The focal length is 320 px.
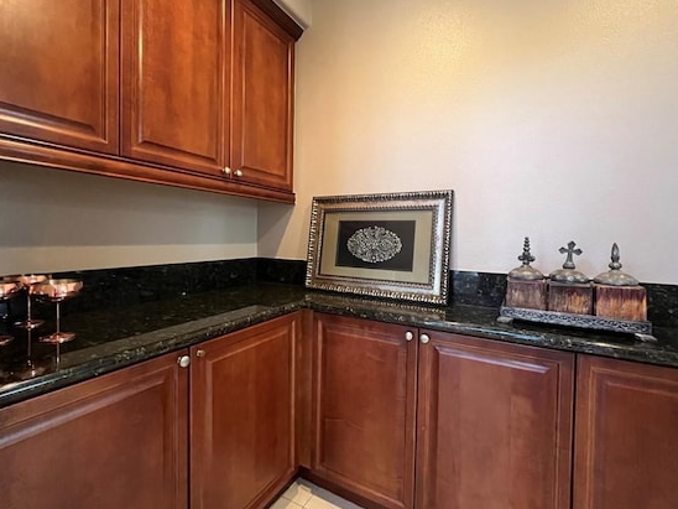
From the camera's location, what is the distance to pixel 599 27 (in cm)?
119

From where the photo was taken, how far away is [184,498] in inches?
42.0

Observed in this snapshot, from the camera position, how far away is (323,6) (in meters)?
1.81

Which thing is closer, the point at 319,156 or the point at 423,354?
the point at 423,354

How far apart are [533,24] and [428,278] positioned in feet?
3.87

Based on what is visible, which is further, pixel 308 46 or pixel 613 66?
pixel 308 46

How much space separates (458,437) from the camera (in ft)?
3.87

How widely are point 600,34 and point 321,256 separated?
1.54m

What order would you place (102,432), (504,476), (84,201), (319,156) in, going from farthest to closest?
1. (319,156)
2. (84,201)
3. (504,476)
4. (102,432)

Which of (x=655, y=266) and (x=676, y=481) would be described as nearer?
(x=676, y=481)

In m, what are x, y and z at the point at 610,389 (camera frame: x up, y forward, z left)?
(-0.39, 0.93, -0.80)

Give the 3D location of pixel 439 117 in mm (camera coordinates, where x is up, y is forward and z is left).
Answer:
(666, 1520, -490)

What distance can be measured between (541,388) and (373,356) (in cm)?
60

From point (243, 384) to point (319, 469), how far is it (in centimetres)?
63

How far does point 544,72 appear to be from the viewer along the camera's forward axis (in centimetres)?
129

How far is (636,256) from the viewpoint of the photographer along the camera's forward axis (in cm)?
117

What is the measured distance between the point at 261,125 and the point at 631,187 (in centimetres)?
163

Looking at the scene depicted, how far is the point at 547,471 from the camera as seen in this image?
1040 mm

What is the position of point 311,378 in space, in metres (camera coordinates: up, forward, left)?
(-0.56, 1.50, 0.12)

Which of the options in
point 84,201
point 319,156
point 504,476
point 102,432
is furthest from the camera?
point 319,156

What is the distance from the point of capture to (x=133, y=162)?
1.14m

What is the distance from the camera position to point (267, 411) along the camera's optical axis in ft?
4.51

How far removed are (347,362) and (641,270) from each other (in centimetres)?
119
